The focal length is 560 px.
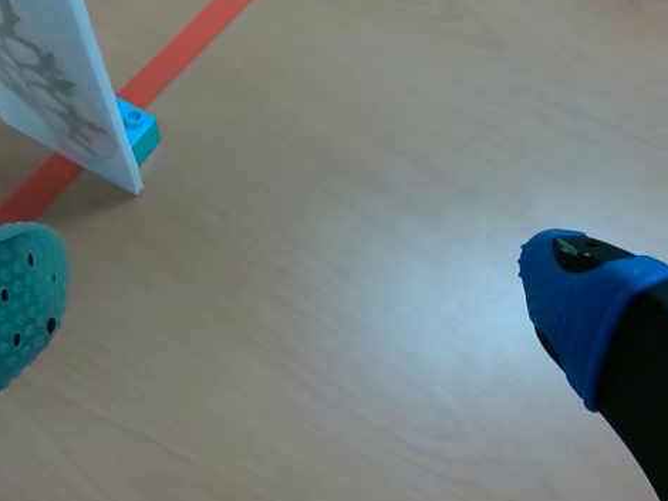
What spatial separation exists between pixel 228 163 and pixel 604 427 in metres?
0.247

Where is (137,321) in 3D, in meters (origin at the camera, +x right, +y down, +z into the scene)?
(-0.099, 0.036, 0.283)

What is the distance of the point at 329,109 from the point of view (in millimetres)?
336

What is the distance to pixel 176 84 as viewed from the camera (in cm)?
33.3

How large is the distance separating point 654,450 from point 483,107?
0.296 metres

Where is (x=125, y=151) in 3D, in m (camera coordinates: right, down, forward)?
(-0.098, -0.047, 0.262)

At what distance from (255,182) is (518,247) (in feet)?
0.506

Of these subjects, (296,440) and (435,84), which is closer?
(296,440)

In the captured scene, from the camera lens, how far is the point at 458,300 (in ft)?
0.990

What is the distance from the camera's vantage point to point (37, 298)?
10.1cm

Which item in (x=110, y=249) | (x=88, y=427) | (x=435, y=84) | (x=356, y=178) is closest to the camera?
(x=88, y=427)

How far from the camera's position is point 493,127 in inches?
13.50

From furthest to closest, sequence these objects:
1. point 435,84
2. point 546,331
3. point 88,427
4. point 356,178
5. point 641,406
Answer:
point 435,84 → point 356,178 → point 88,427 → point 546,331 → point 641,406

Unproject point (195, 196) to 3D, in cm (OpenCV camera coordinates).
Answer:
(-7.7, -3.0, 30.9)

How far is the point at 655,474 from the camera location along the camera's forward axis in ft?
0.267

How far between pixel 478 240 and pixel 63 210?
8.97 inches

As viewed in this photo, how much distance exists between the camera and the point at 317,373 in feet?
0.925

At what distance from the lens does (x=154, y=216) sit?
0.303 metres

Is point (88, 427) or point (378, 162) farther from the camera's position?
point (378, 162)

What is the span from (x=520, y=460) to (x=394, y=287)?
107mm

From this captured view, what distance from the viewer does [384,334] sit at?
11.49 inches

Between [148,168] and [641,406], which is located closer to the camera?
[641,406]

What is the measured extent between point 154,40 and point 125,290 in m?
0.160
